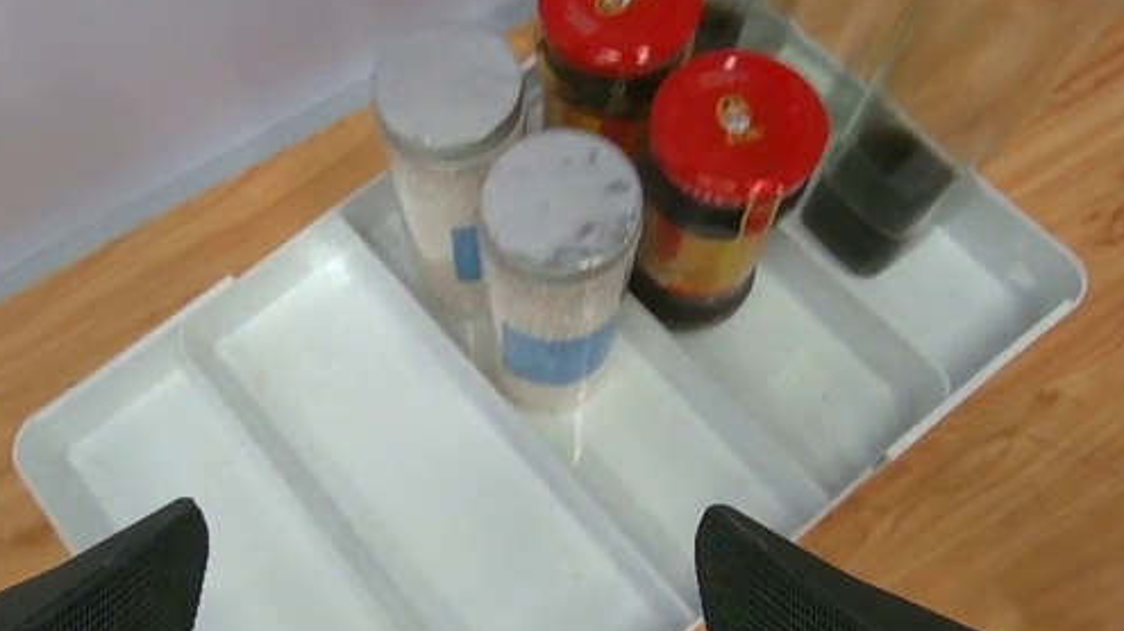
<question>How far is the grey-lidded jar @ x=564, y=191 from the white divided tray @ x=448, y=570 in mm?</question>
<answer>~192 millimetres</answer>
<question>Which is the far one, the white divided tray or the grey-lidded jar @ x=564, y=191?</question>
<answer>the white divided tray</answer>
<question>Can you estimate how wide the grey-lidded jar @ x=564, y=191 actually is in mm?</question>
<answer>~52 millimetres</answer>
